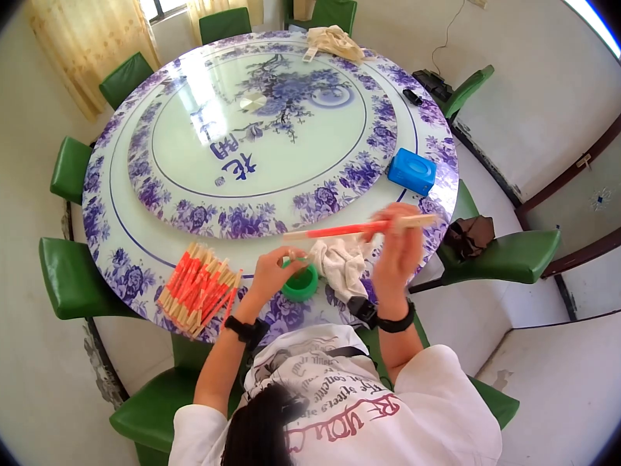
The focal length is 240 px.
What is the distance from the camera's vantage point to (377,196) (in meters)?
0.726

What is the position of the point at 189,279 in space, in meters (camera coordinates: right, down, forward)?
(-0.336, 0.129, 0.594)

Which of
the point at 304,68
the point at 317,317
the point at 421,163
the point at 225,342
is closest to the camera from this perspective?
the point at 225,342

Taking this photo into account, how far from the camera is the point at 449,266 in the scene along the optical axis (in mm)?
1006

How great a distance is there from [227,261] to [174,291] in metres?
0.184

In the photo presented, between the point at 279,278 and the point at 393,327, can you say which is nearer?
the point at 393,327

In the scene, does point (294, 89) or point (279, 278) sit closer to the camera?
point (279, 278)

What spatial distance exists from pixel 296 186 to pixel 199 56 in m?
2.061

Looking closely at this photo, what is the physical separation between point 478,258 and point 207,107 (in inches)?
99.75

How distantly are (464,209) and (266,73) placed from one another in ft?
3.821

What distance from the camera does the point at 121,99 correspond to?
3.364 feet

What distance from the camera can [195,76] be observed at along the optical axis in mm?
1807

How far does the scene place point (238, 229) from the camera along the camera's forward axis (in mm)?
656

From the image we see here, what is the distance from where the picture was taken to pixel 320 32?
95.6cm

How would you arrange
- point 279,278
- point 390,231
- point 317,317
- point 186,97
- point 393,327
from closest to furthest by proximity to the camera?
point 390,231, point 393,327, point 279,278, point 317,317, point 186,97

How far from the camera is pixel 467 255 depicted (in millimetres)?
948

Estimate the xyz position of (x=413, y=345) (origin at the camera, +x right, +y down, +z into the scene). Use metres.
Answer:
(0.179, 0.192, 0.351)

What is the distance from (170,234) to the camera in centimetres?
64.9

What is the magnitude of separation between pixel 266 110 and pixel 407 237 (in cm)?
79.1

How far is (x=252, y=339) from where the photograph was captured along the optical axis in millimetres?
431

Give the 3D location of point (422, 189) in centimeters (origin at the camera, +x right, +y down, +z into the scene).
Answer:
(37.9, -14.6, 73.7)

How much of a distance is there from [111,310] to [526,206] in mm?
2814

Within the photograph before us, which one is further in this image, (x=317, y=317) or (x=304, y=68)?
(x=304, y=68)
